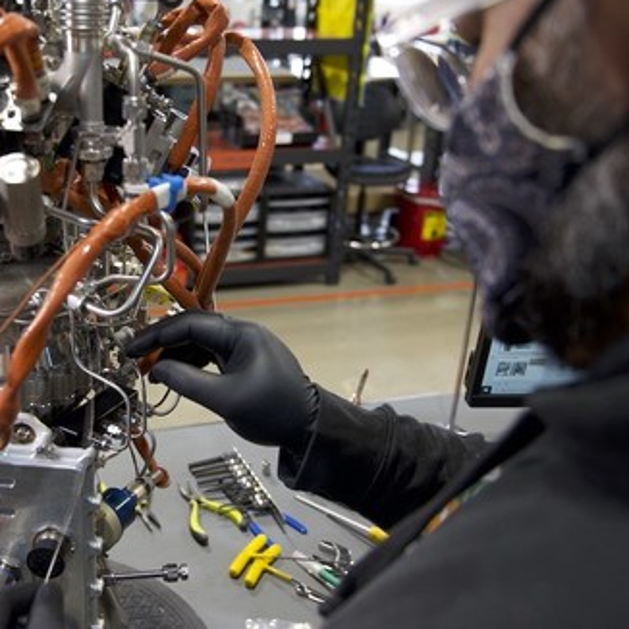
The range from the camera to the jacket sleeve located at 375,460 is 1.02 meters.
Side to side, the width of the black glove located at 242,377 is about 0.09 meters.
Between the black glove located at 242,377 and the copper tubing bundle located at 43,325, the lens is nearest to the copper tubing bundle.
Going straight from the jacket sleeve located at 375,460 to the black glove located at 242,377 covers 0.16 meters.
